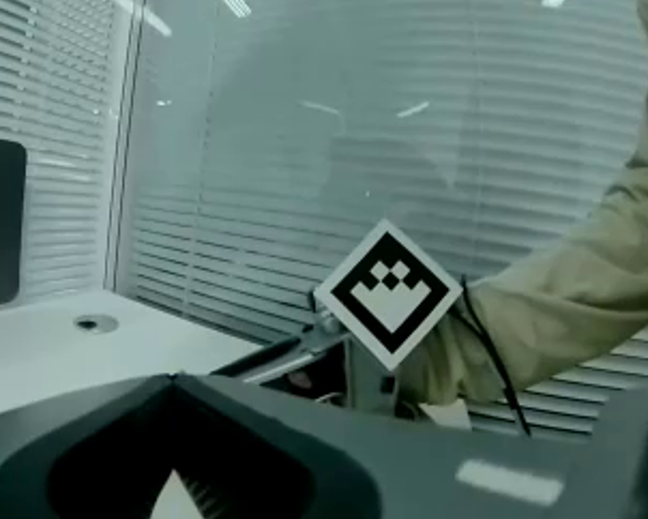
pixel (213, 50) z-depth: 19.9 in
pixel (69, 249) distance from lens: 17.7 in
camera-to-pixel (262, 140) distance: 20.3 in
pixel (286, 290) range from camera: 21.2 in
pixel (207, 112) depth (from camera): 20.5 in
